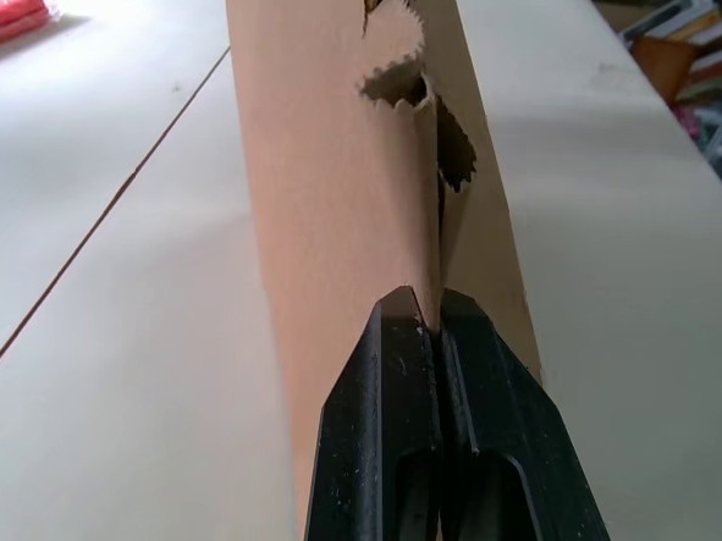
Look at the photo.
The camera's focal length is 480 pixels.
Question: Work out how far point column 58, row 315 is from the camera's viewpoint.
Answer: I'd say 22.4 cm.

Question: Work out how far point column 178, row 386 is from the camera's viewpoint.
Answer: I'd say 19.9 cm.

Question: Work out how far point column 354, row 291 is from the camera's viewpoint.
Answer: I'd say 10.9 cm.

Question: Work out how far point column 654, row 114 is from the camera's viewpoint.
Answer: I'd say 39.5 cm.

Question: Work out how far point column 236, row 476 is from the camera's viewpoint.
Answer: I'd say 17.1 cm.

